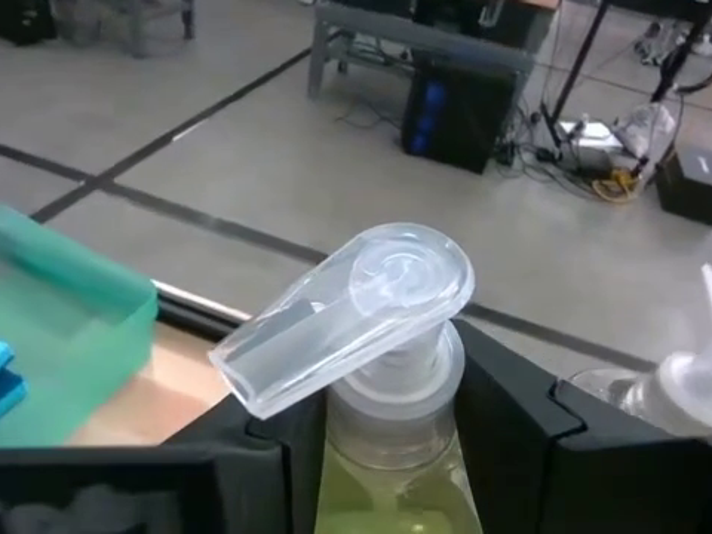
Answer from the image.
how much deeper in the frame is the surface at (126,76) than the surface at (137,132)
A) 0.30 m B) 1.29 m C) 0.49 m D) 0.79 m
C) 0.49 m
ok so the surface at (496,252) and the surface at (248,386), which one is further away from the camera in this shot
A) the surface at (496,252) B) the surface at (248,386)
A) the surface at (496,252)
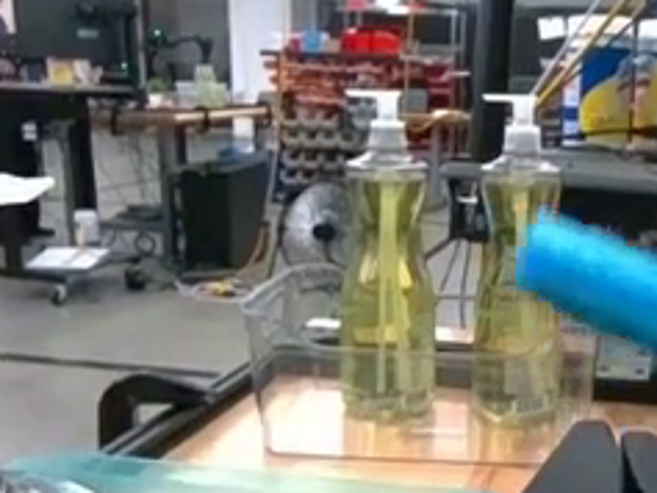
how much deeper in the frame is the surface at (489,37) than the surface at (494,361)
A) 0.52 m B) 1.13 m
A) 0.52 m
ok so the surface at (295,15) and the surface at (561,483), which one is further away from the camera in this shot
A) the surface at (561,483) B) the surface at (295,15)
B) the surface at (295,15)
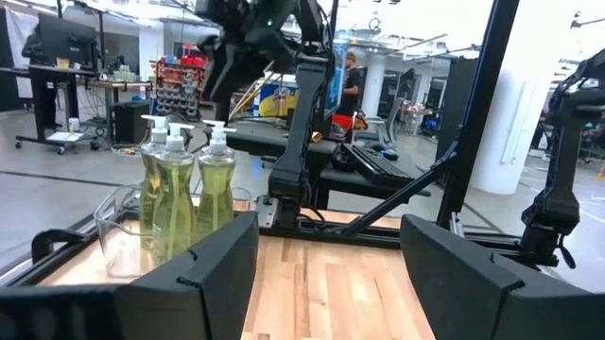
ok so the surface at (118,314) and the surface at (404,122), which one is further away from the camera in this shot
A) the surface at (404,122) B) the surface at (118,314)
A) the surface at (404,122)
